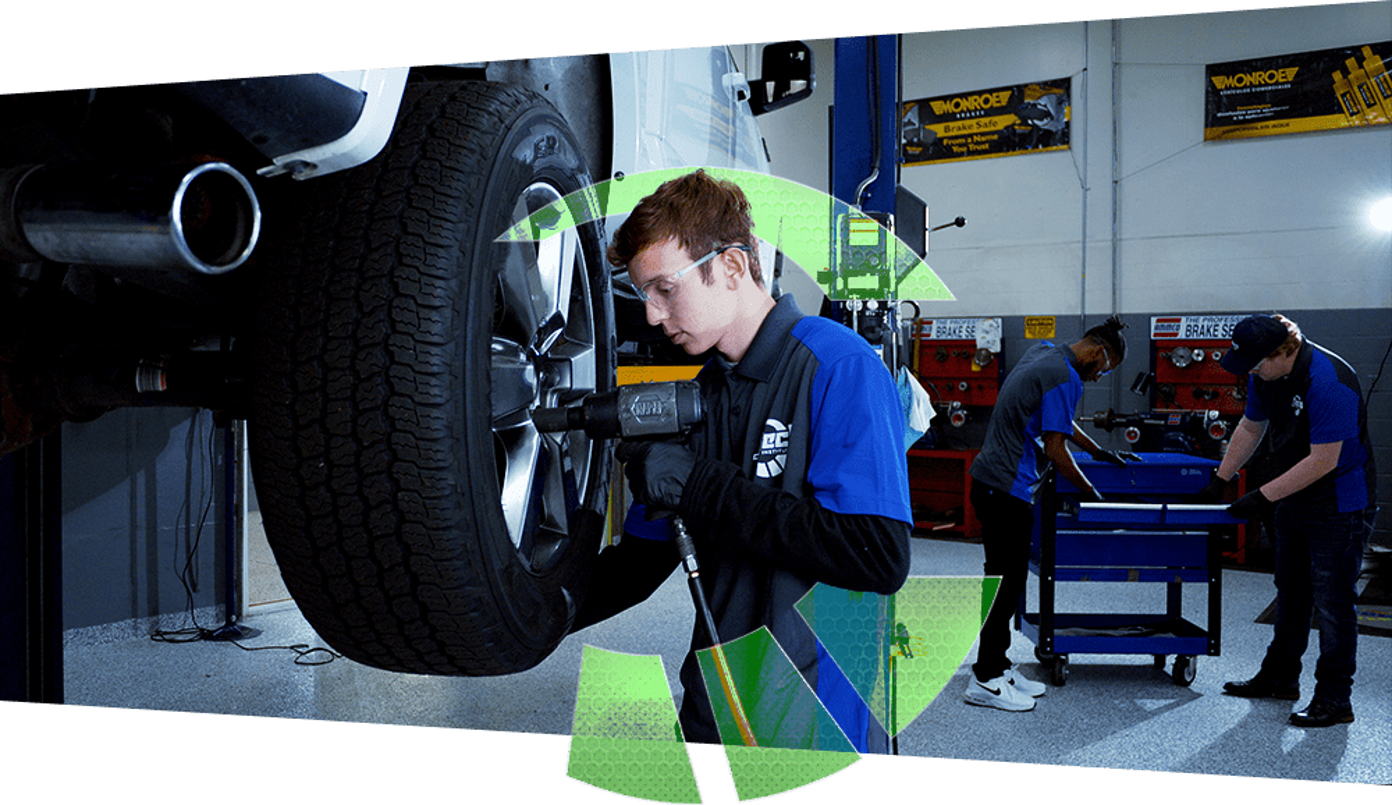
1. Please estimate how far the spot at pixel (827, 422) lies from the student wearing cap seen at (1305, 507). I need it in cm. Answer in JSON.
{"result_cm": 206.0}
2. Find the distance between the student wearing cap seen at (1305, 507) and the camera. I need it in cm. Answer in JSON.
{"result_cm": 491.2}
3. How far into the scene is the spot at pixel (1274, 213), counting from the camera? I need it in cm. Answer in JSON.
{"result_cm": 491.2}
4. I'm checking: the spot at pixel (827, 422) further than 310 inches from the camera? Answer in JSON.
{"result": false}
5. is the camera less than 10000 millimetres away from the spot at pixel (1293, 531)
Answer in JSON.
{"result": true}
